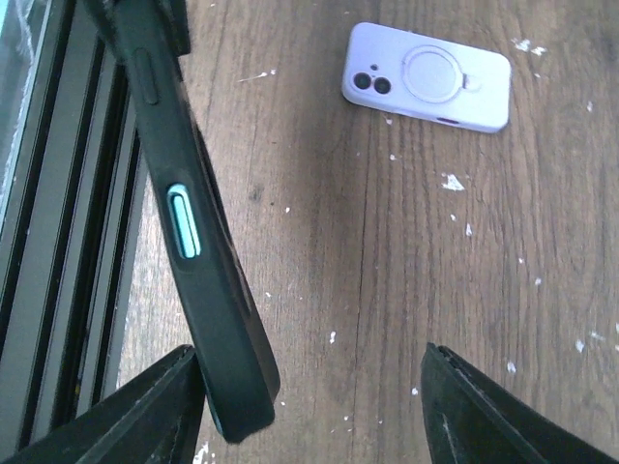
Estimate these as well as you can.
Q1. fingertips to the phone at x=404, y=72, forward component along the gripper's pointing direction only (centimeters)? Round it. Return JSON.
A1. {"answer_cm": 28}

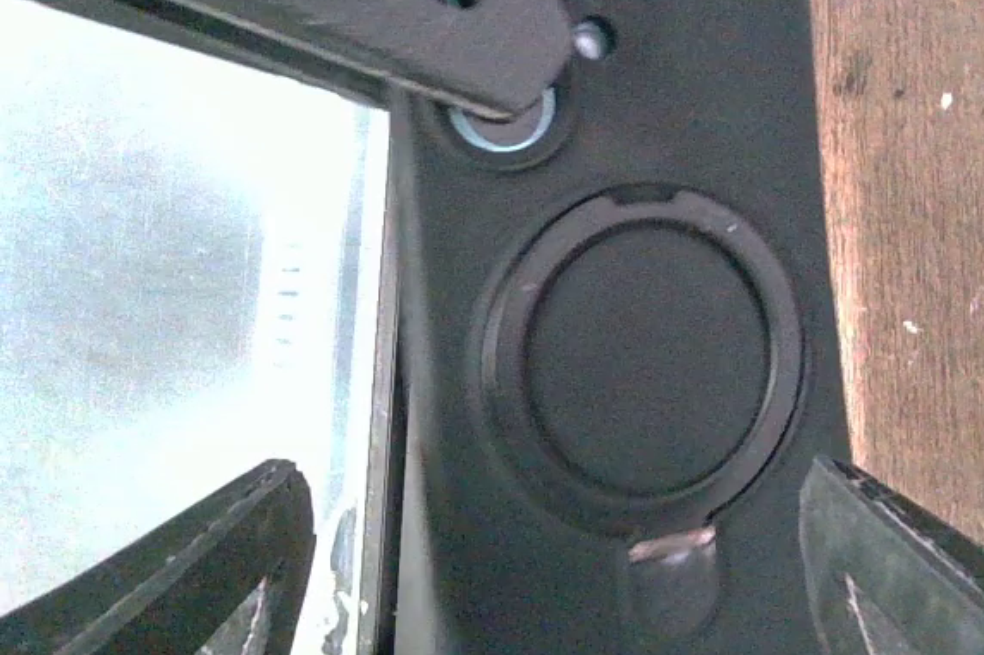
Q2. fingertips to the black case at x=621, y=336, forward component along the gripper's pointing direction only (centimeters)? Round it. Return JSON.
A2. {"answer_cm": 2}

